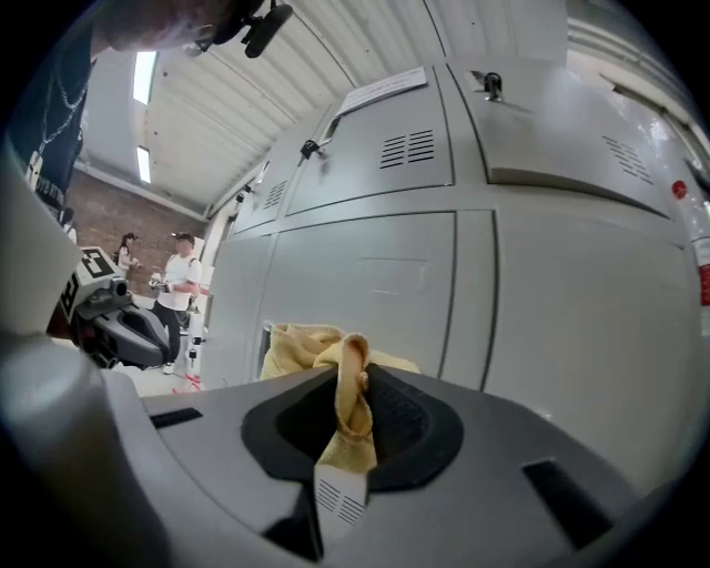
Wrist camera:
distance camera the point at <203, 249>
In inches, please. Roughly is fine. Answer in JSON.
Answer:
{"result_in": 115}
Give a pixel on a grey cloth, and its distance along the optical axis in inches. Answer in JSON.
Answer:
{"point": null, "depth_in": null}
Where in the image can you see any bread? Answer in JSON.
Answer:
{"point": null}
